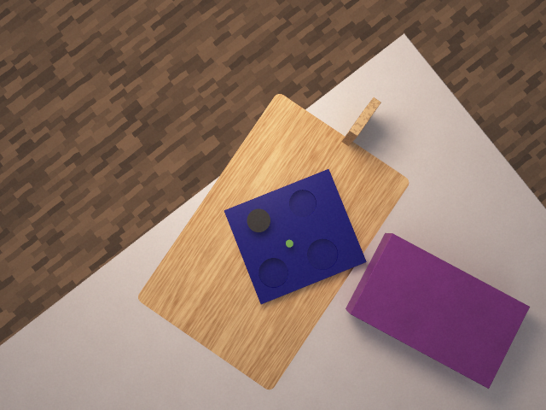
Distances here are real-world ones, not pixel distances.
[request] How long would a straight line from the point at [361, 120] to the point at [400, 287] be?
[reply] 27.1 cm.
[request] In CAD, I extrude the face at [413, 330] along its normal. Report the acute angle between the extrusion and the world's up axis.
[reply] 0°.
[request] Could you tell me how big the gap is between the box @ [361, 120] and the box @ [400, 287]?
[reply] 16.2 cm.
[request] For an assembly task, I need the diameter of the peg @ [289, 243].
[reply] 1.2 cm.
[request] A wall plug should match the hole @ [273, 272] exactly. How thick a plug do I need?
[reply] 5.0 cm.
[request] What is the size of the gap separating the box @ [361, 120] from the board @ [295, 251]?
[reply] 5.3 cm.
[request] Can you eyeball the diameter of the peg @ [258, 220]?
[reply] 3.9 cm.
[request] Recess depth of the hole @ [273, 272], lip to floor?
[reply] 0.9 cm.
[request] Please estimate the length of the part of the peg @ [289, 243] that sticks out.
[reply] 1.2 cm.
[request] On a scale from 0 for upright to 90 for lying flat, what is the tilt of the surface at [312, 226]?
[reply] 90°.
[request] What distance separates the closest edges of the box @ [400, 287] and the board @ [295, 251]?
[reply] 0.7 cm.
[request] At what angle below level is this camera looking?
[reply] 87°.
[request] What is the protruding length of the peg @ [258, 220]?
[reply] 1.2 cm.
